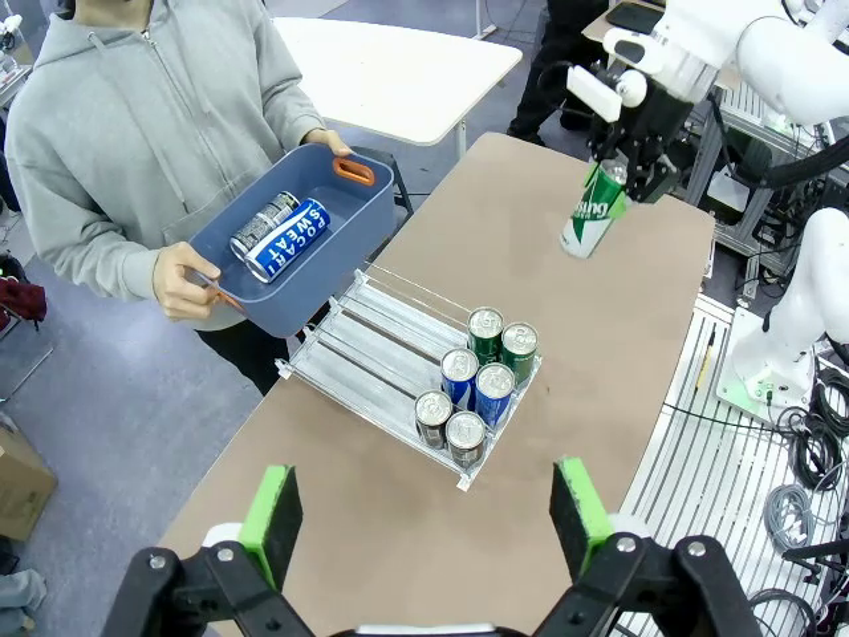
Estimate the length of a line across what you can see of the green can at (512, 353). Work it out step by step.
Physical size ≈ 4.6 cm
Edge pixels: (501, 352), (534, 355)
Size in the image = sqrt((534 - 501)^2 + (355 - 352)^2) = 33 px
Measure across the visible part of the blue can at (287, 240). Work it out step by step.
Physical size ≈ 5.1 cm
Edge pixels: (277, 229), (301, 254)
Size in the image = sqrt((301 - 277)^2 + (254 - 229)^2) = 35 px
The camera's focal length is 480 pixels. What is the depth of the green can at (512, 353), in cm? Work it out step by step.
Distance = focal length * physical size / size in the image = 480 * 4.6 / 33 = 66.9 cm
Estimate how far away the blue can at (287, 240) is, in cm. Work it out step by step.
Distance = focal length * physical size / size in the image = 480 * 5.1 / 35 = 69.9 cm
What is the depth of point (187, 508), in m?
0.692
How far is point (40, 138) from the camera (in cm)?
45.7
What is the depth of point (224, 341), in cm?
94.0
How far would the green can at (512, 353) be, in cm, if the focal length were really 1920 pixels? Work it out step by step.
Distance = focal length * physical size / size in the image = 1920 * 4.6 / 33 = 267.6 cm
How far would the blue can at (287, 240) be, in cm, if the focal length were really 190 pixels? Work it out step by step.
Distance = focal length * physical size / size in the image = 190 * 5.1 / 35 = 27.7 cm
